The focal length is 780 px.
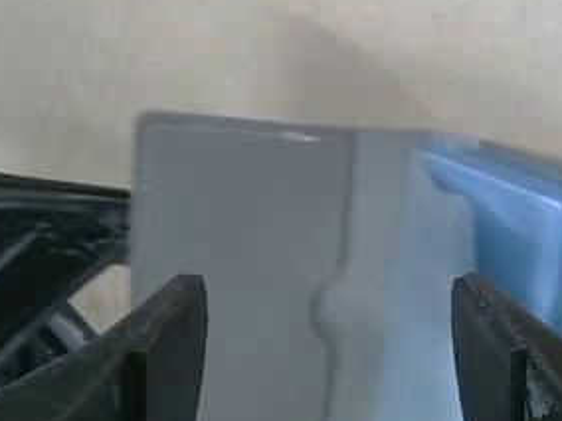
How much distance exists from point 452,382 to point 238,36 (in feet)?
0.480

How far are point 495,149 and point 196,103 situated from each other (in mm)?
134

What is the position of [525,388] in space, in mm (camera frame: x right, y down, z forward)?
(29, 21, 91)

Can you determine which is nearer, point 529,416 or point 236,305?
point 529,416

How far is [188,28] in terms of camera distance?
0.296 m

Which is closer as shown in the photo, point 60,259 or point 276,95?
point 60,259

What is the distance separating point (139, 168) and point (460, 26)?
0.308 ft

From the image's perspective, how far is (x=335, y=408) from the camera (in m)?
0.225

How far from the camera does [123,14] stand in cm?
32.9

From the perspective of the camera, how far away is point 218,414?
223mm

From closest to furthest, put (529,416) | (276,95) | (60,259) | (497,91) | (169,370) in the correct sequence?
1. (529,416)
2. (169,370)
3. (497,91)
4. (60,259)
5. (276,95)

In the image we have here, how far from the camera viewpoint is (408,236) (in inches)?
8.08

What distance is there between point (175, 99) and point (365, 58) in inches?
3.91

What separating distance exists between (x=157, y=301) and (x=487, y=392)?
0.177 ft

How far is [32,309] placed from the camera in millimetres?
241

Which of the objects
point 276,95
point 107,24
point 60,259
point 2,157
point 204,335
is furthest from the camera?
point 2,157

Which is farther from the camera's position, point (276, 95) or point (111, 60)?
point (111, 60)

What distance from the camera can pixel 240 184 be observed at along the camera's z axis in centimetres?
20.6

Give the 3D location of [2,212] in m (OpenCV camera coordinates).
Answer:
(-0.079, 0.001, 0.228)

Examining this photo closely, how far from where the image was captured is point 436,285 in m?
0.195

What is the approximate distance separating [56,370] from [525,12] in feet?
0.485

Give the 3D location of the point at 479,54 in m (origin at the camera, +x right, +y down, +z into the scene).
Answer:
(0.053, -0.042, 0.204)

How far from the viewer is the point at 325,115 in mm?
249
